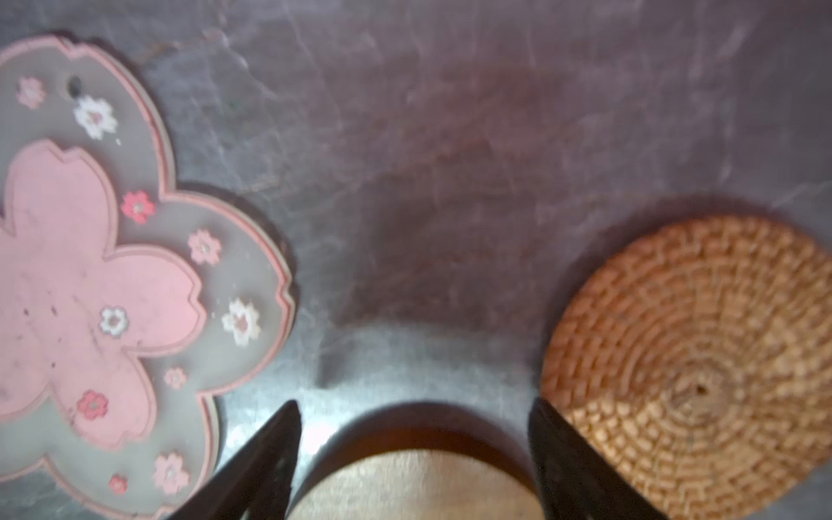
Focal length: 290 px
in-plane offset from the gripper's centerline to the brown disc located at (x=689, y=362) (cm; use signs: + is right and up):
[+9, +1]
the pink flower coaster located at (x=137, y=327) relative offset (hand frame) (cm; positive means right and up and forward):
[-10, +2, +2]
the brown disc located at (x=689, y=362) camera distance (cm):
10
